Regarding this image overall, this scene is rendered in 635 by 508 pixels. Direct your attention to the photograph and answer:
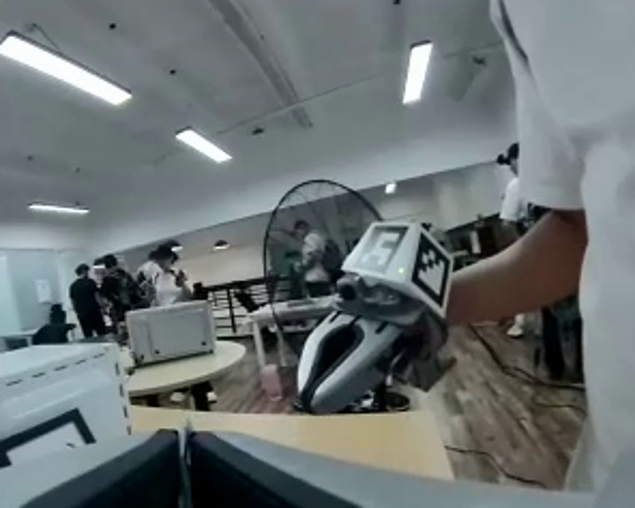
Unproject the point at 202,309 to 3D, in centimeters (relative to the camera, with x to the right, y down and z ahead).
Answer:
(-56.4, 28.5, 154.9)

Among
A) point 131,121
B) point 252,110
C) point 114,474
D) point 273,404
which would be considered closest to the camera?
point 114,474

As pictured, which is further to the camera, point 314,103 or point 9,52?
point 314,103

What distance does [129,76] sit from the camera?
10.217 feet

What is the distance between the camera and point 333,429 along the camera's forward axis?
68.2 centimetres

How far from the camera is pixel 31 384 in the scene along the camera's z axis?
0.323 m

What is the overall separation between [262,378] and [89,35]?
3790 millimetres

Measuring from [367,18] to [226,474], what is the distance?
417.3 cm

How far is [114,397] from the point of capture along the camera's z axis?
0.493 m

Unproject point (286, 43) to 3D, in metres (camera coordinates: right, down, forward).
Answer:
(-0.195, -2.369, 3.411)

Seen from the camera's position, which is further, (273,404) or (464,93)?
(464,93)

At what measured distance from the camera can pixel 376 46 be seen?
149.99 inches

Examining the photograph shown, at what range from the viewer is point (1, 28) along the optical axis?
161.7cm

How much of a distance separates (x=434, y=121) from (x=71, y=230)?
6879 millimetres

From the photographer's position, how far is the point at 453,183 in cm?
547.4

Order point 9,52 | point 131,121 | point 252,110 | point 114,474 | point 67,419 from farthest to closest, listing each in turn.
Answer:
point 252,110, point 131,121, point 9,52, point 67,419, point 114,474

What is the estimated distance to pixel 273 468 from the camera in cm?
7.7

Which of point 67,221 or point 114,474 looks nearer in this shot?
point 114,474

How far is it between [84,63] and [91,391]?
377.2 cm

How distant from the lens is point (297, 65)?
388.2cm

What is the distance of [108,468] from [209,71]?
4372 mm

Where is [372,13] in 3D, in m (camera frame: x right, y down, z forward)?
(0.760, -2.517, 3.230)

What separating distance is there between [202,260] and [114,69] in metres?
3.439
